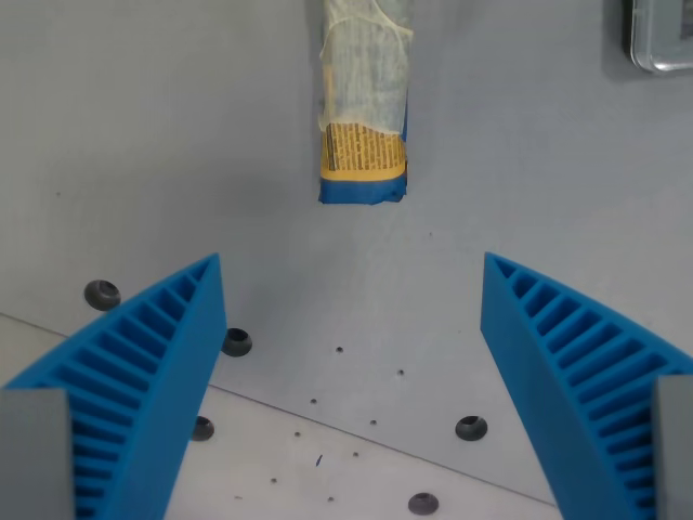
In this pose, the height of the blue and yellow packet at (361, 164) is 1.0 inches.
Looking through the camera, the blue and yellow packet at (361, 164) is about 10.9 inches away.
